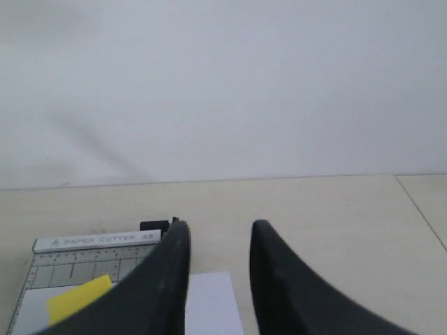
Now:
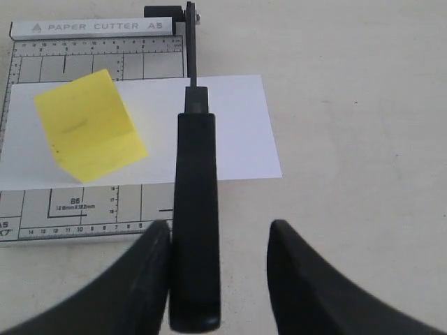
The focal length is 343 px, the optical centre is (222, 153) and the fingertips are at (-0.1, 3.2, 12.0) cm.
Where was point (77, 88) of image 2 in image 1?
[82, 292]
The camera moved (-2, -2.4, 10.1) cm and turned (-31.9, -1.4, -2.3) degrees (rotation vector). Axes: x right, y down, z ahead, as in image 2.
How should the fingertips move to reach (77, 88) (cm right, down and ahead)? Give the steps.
Same point in image 1: (82, 292)
Lens distortion: small
Corrected for the turn = (82, 292) rotated by (31.9, 1.4, 2.3) degrees = (98, 88)
Parallax in x = 98 - 77 = 21 px
Pixels from centre = 98 - 222 = -124 px
Depth = (focal length * move right - pixels from centre * move ahead) / parallax = (343 * (-2) - (-124) * 10.1) / 21 = (-686 - (-1252.4)) / 21 = 566.4 / 21 = 27.0 cm
Right of the camera: about -11.2 cm
Down from the camera: about -5.0 cm
Offset = (right, down, depth) - fingertips = (-11.2, -5.0, 27.0) - (-0.1, 3.2, 12.0) = (-11.1, -8.2, 15.0) cm
Between the fingers? no
